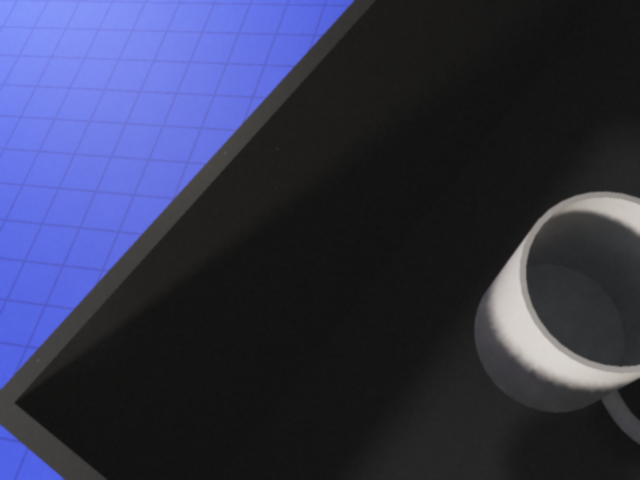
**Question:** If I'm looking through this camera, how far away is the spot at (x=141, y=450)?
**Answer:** It's roughly 58 cm from the lens.

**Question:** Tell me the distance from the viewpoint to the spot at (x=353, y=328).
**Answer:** The spot at (x=353, y=328) sits about 70 cm away.

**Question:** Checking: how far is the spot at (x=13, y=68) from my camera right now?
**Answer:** About 95 cm.

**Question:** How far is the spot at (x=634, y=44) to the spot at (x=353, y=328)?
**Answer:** Approximately 32 cm.

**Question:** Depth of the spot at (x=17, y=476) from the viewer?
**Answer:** Estimated at 70 cm.

